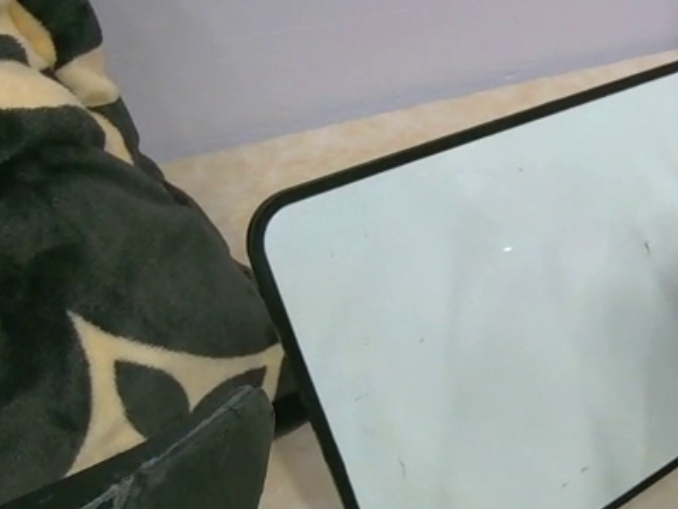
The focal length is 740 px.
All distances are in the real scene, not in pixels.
Query: How far does the spot at (202, 2) sit from the spot at (520, 139)? Tell me briefly.
Result: Close to 34.9 cm.
Query: Of the two, the spot at (202, 2) and the spot at (590, 257), which one is farther back? Tell me briefly.
Result: That would be the spot at (202, 2).
Query: Please tell me the depth of the spot at (159, 226) as seen from the camera. Tell me briefly.
Result: Close to 39.7 cm.
Query: How far off is the spot at (520, 139) from whoever took this picture? Tell me briefly.
Result: Estimated at 32.6 cm.
Query: Find the real distance, not the image one, between the spot at (139, 421) and the spot at (159, 226). Tell me briefly.
Result: It's about 10.0 cm.
Query: If I'm looking through this camera, how far away is the spot at (139, 421)? Tell me briefly.
Result: Somewhere near 35.5 cm.
Query: Tell me how far into the scene the spot at (65, 395) sits, measured from the camera. Tell me briefly.
Result: Somewhere near 32.7 cm.
